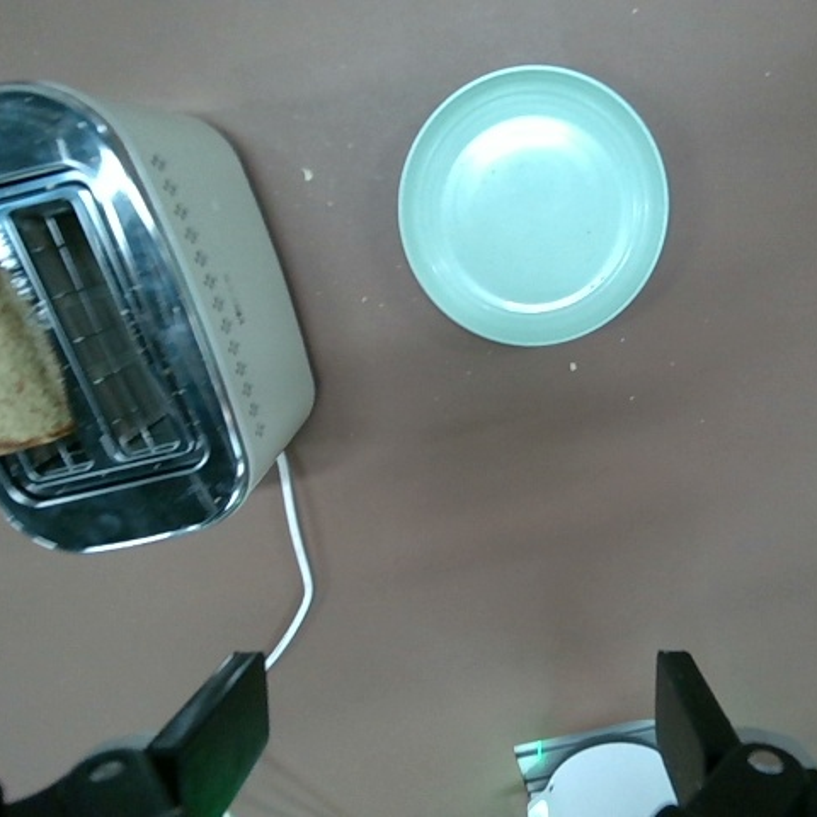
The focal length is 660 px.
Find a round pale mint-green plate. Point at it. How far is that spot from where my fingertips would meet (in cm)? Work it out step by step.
Where the fingertips would meet: at (464, 665), depth ≈ 16.4 cm
Round pale mint-green plate: at (535, 205), depth ≈ 50.0 cm
Forward = object depth - fingertip depth = 50.0 - 16.4 = 33.6 cm
Right of the fingertips ≈ 3.2 cm
Down from the fingertips ≈ -22.2 cm
Straight-line distance = sqrt(forward^2 + right^2 + down^2) = sqrt(33.6^2 + 3.2^2 + (-22.2)^2) = 40.4 cm
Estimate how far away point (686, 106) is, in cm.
48.7
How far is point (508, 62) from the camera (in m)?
0.473
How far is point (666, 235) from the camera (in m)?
0.517
